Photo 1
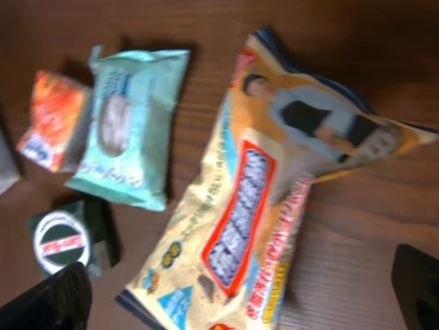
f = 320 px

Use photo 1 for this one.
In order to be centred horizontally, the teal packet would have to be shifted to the right.
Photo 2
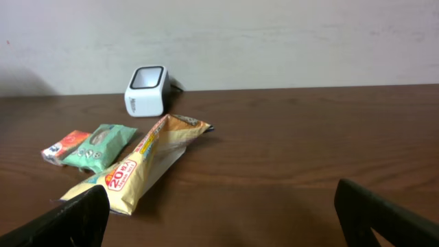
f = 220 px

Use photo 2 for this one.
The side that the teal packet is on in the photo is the left.
